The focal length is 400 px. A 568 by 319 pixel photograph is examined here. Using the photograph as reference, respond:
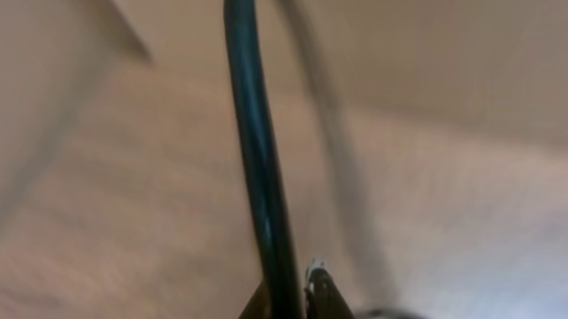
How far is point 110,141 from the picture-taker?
446 mm

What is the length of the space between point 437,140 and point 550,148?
94mm

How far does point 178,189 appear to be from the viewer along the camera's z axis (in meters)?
0.40

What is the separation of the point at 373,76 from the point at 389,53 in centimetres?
3.4

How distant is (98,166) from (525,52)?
406 mm

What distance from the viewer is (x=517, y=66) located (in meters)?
0.27

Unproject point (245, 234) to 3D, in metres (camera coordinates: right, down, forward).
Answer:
(-0.034, 0.068, 0.370)

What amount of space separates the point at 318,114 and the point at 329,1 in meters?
0.14

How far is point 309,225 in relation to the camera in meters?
0.36

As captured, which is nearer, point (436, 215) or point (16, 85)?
point (436, 215)

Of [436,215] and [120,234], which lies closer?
[436,215]

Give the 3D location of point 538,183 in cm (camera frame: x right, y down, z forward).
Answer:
(22.3, 2.1, 34.0)

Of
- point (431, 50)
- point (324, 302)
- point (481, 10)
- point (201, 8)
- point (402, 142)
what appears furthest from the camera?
point (402, 142)

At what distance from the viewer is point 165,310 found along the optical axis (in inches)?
13.90

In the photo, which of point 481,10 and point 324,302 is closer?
point 324,302

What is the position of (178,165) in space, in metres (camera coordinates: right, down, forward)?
(-0.107, 0.005, 0.416)

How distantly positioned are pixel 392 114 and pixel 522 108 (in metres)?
0.11

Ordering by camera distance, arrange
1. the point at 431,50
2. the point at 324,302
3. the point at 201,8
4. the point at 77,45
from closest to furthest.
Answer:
the point at 324,302 < the point at 431,50 < the point at 201,8 < the point at 77,45

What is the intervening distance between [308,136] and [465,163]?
0.15 meters

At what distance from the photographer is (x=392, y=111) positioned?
37.7 cm

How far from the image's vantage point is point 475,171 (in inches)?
14.02

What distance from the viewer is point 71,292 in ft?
1.23

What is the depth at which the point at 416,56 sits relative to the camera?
0.30 metres
